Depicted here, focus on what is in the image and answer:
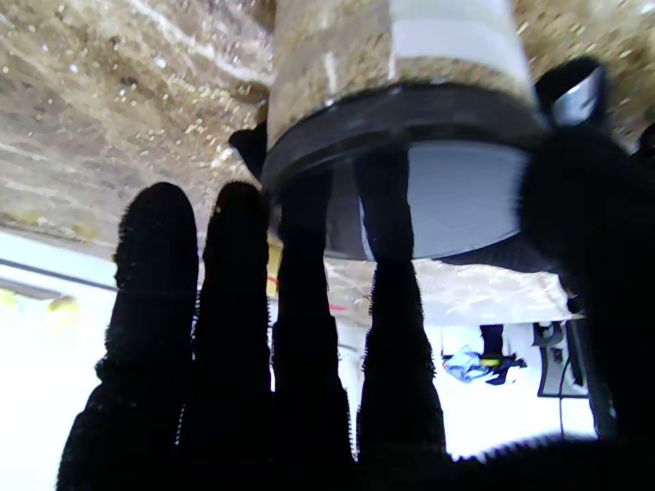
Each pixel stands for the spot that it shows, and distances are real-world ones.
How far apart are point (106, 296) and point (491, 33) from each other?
62.0 centimetres

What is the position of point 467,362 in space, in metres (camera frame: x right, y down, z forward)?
(0.770, 0.647, 2.101)

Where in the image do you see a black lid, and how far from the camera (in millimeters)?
(404,115), 82 millimeters

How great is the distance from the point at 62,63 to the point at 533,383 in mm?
2765

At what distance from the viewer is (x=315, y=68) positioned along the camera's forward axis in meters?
0.099

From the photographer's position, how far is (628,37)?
16.0 cm

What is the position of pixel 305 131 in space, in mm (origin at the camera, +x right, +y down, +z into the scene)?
(-6, -28, 92)

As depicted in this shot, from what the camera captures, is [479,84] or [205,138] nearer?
[479,84]

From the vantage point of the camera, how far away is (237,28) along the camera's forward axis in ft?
0.520

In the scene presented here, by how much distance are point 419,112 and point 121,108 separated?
0.196 meters

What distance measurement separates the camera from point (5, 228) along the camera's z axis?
40.9 cm

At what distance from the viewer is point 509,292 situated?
56.0cm

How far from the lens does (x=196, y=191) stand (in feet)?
0.985

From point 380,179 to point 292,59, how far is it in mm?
47

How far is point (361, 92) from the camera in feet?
0.289

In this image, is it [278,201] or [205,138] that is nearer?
[278,201]

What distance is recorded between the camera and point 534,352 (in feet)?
7.687

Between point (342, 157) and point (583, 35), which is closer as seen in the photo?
point (342, 157)
